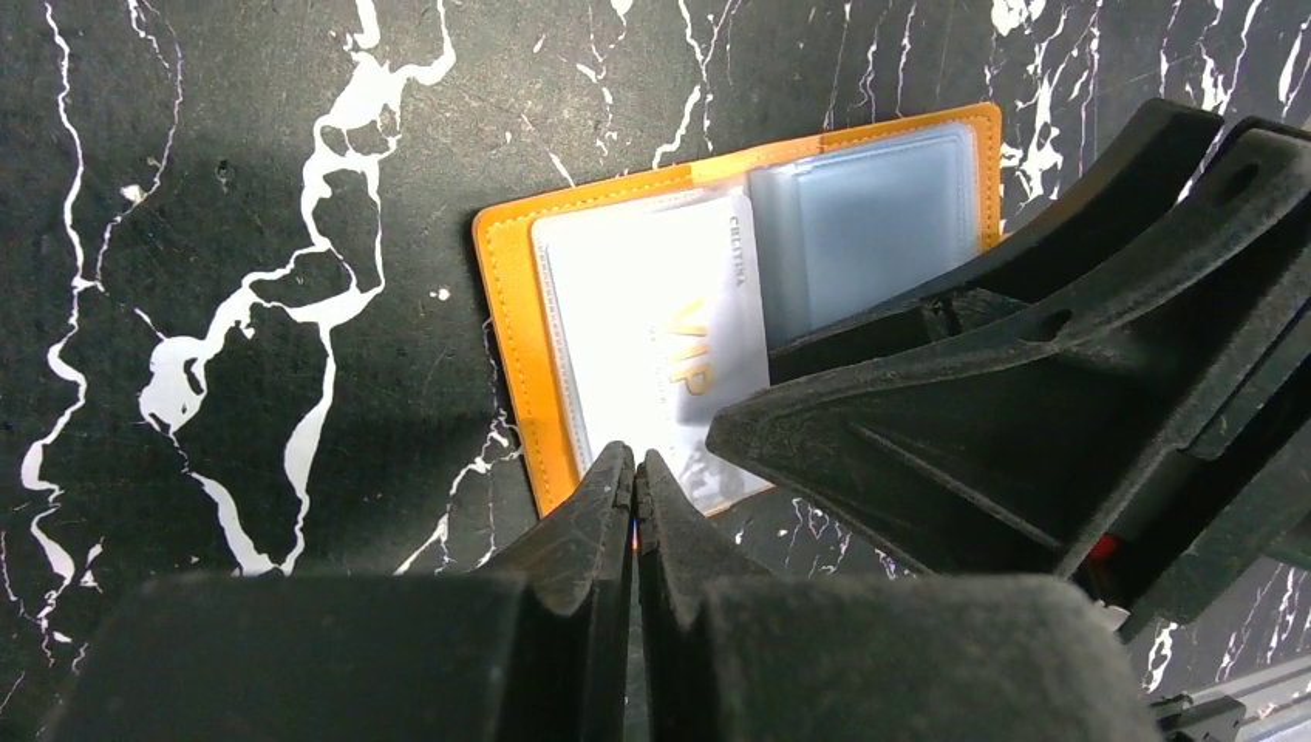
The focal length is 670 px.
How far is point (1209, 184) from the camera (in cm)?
10.9
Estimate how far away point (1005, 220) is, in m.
0.234
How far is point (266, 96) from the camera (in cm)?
13.2
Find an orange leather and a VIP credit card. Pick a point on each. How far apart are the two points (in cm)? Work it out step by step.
Orange leather: at (503, 224), depth ≈ 15.6 cm
VIP credit card: at (648, 271), depth ≈ 16.9 cm
Gap across the image ≈ 3.5 cm
Depth gap = 16.9 − 15.6 = 1.3 cm
Total distance = √(gap across the image² + depth gap²) = √(3.5² + 1.3²) = 3.7 cm
